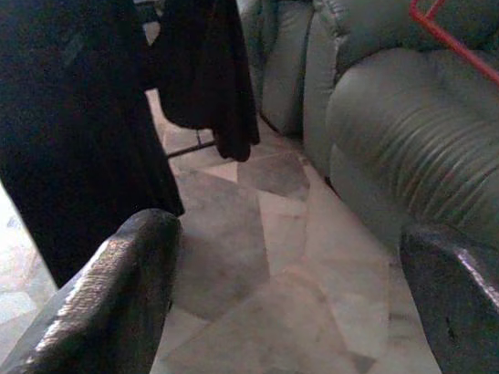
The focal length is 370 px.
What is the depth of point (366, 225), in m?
1.010
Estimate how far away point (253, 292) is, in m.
0.912
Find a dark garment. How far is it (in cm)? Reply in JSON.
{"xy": [199, 51], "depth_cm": 58.3}
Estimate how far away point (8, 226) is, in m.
0.998
